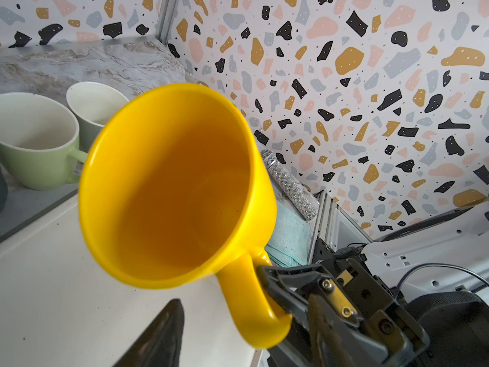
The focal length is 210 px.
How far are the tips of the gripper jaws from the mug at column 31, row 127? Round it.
36 centimetres
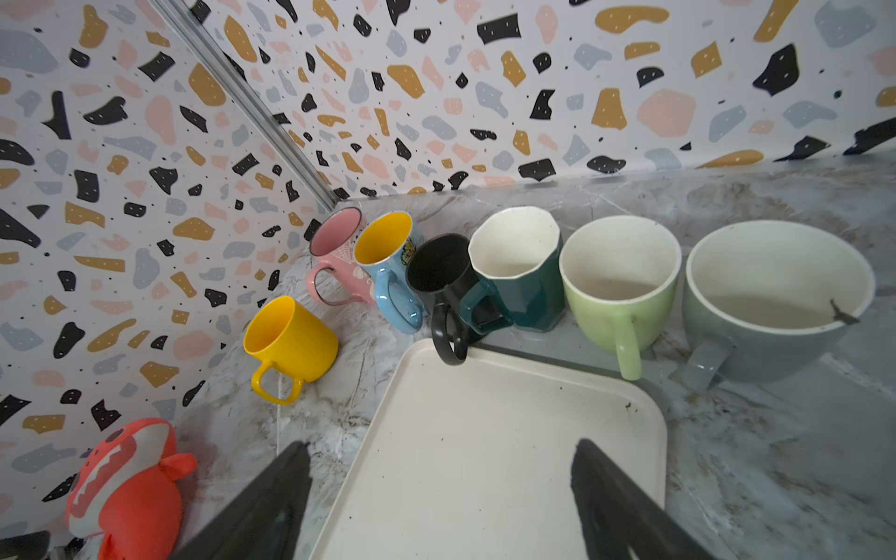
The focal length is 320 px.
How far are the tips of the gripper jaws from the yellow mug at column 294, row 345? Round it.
36 centimetres
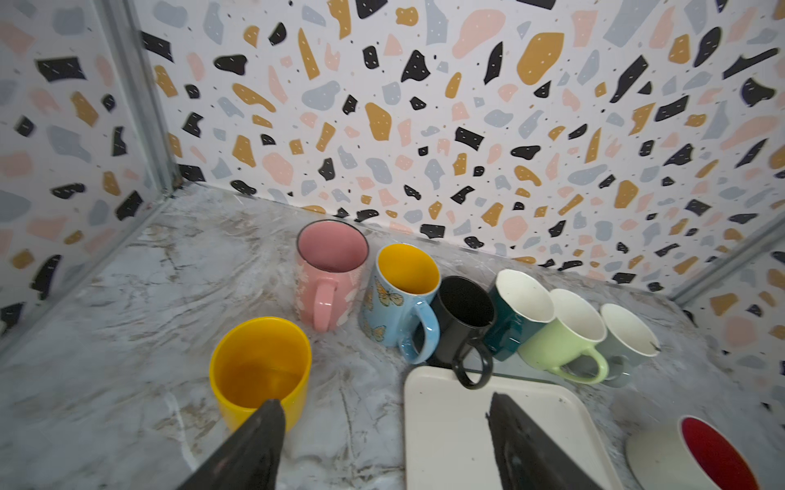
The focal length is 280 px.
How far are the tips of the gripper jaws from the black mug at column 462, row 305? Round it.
32 centimetres
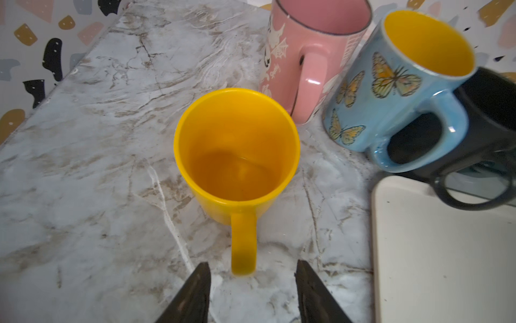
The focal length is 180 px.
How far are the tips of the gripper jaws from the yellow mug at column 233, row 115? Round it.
11 centimetres
